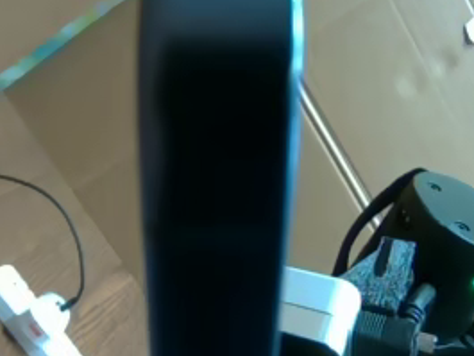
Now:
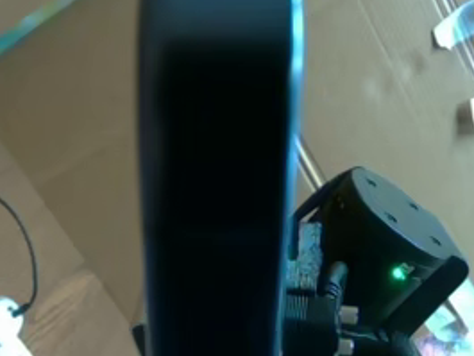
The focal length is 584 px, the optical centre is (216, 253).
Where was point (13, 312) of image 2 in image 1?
[61, 306]
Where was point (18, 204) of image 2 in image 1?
[59, 207]
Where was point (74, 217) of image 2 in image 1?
[112, 220]
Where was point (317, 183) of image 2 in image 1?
[353, 182]
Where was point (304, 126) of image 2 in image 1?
[338, 124]
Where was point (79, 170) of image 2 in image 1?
[117, 174]
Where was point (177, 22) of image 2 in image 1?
on the gripper
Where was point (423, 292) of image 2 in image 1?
moved
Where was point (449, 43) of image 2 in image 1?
out of view
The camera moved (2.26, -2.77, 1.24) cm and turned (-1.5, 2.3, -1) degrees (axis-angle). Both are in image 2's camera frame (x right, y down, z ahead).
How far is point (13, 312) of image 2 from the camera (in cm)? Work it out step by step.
Same point in image 1: (61, 306)
Lens distortion: small
With the camera's turn undone = (61, 306) rotated by (1.5, -2.3, 1) degrees = (35, 288)
Shift in y = 288 - 312 = -24 px
Pixels from centre = 288 - 253 = 35 px
Depth = (focal length × move down - pixels from centre × move ahead) / shift = (584 × (-2.77) - 35 × 1.24) / (-24) = (-1617.68 - 43.4) / (-24) = -1661.08 / (-24) = 69.2 cm
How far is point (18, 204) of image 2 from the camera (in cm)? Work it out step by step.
Same point in image 1: (59, 207)
Lens distortion: small
With the camera's turn undone = (59, 207) rotated by (1.5, -2.3, 1) degrees = (34, 188)
Shift in x = 34 - 18 = 16 px
Pixels from centre = 34 - 216 = -182 px
Depth = (focal length × move right - pixels from centre × move ahead) / shift = (584 × 2.26 - (-182) × 1.24) / 16 = (1319.84 - (-225.68)) / 16 = 1545.52 / 16 = 96.6 cm
